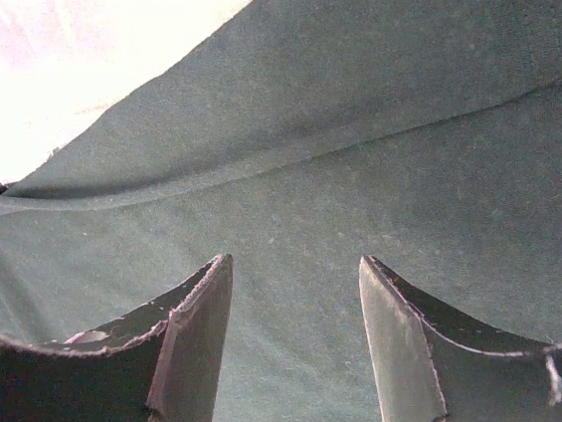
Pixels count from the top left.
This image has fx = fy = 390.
Input: Tell me the distance from the camera to the spot at (244, 97). Use meters. Answer in a sentence.
Output: Looking through the camera, the spot at (244, 97) is about 0.170m away.
Input: Which is nearer to us in this shot, the spot at (118, 16) or the spot at (385, 25)? Answer in a sentence.
Output: Looking at the spot at (118, 16) and the spot at (385, 25), what sits nearer the lens is the spot at (385, 25).
Input: At what distance from the camera does the spot at (235, 334) appear? Use meters. Answer in a sentence.
Output: The depth of the spot at (235, 334) is 0.244m.
Input: Distance between the spot at (319, 266) and the spot at (288, 220) please
Use meters. Answer in a sentence.
Output: The 3D distance between the spot at (319, 266) and the spot at (288, 220) comes to 0.027m.
Input: Now find how far the spot at (235, 334) is from the spot at (118, 16). Use meters. Answer in a sentence.
Output: The straight-line distance between the spot at (118, 16) and the spot at (235, 334) is 0.185m.
